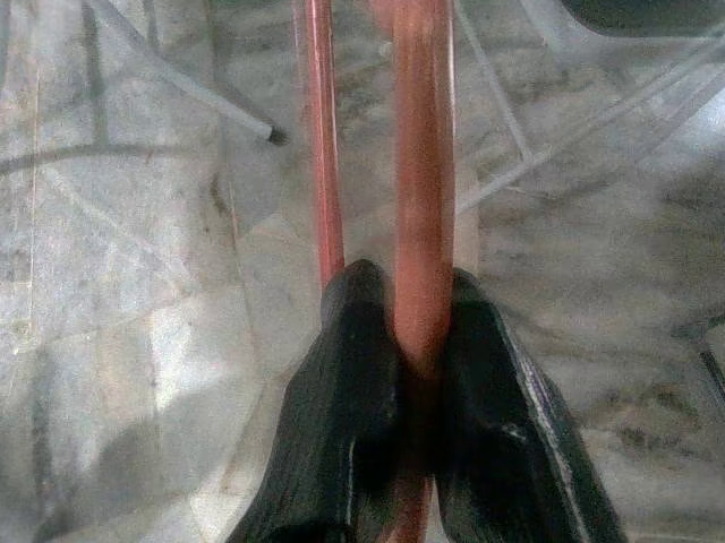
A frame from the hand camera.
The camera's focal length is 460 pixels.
**Question:** Tell me the distance between the camera and the spot at pixel (194, 332). [mm] A rough figure will do.
**Answer:** The depth is 739 millimeters.

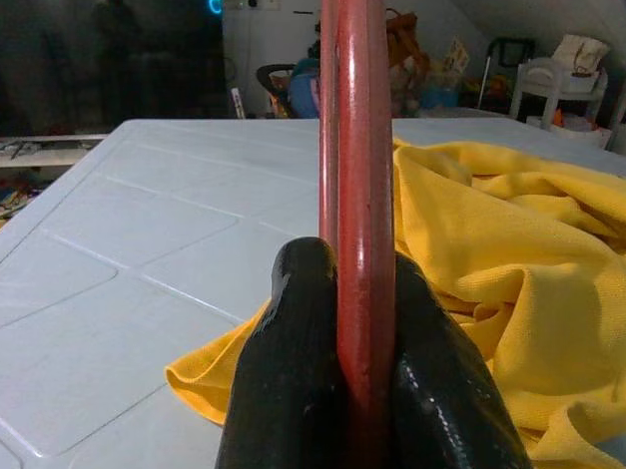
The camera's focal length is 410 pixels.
**Question:** Tell me the distance between the camera and the spot at pixel (351, 257). [mm] A rough figure will do.
**Answer:** The depth is 61 millimeters.

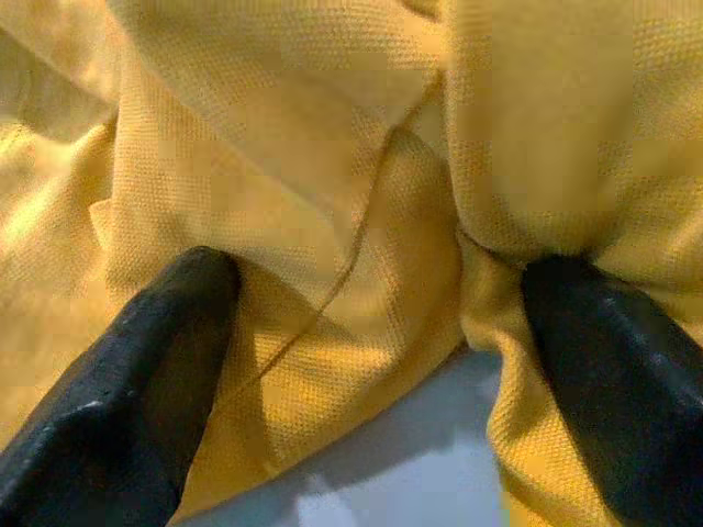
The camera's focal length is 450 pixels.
**Question:** Tell me the distance between the camera and the spot at pixel (334, 122). [mm] A rough figure will do.
**Answer:** The depth is 74 millimeters.

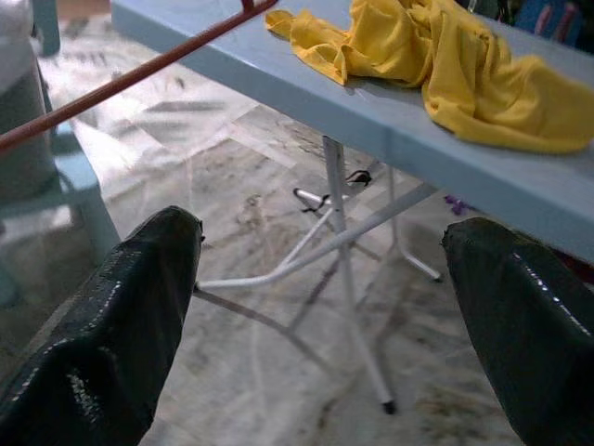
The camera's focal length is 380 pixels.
**Question:** Tell me the distance between the camera and the spot at pixel (153, 220). [mm] A rough figure will do.
**Answer:** The depth is 84 millimeters.

